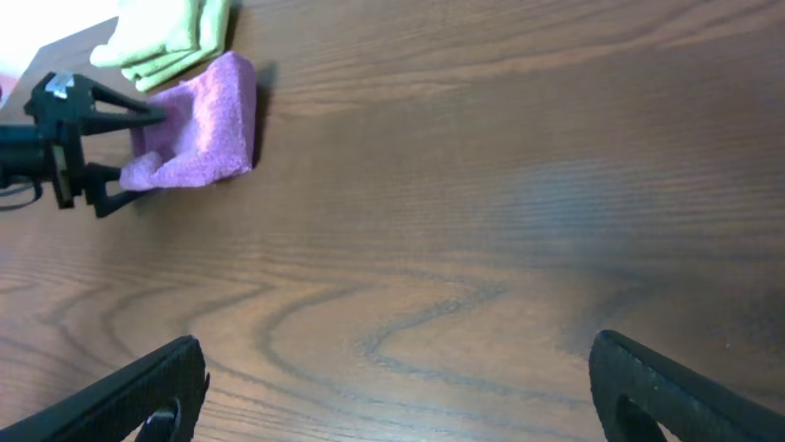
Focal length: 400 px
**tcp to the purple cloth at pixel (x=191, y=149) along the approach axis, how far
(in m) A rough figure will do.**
Estimated 0.33 m.

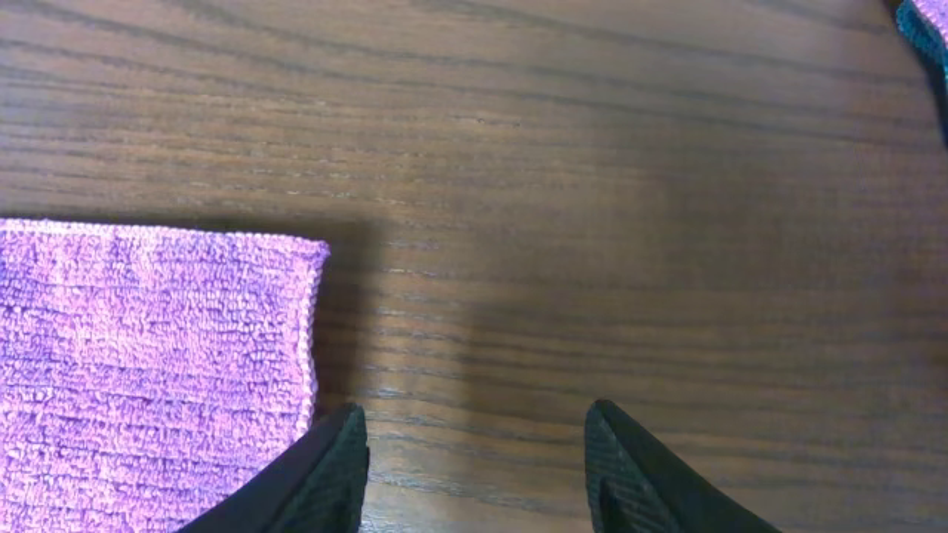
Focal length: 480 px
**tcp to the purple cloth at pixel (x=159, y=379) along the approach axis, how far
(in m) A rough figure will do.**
Estimated 0.04 m.

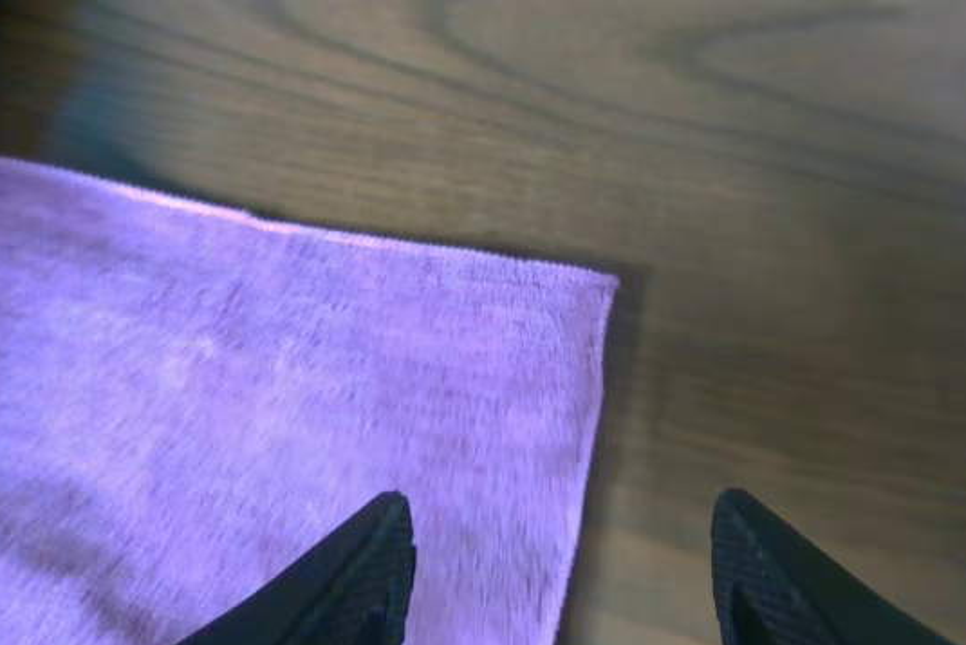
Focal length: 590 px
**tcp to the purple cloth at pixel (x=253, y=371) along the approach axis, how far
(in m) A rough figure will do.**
Estimated 0.11 m.

